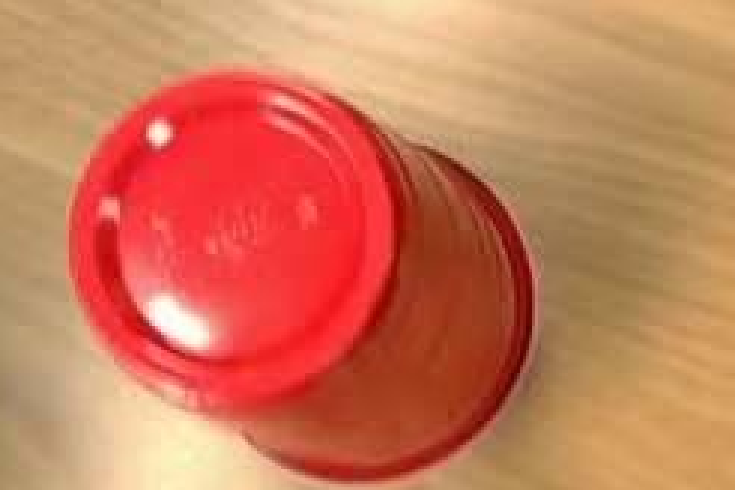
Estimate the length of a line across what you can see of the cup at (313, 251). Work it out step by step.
True span: about 6.0 cm
Opposite edges: (225, 421), (378, 127)
Span in pixels = sqrt((378 - 225)^2 + (421 - 127)^2) = 331 px
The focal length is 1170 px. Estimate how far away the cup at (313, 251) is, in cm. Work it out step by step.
Distance from the camera = focal length * true span / span in pixels = 1170 * 6.0 / 331 = 21.2 cm
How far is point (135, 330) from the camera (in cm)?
20.7
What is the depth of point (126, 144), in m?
0.211
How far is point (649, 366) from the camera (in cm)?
31.2
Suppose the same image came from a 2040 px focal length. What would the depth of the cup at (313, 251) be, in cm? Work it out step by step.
Distance from the camera = focal length * true span / span in pixels = 2040 * 6.0 / 331 = 37.0 cm
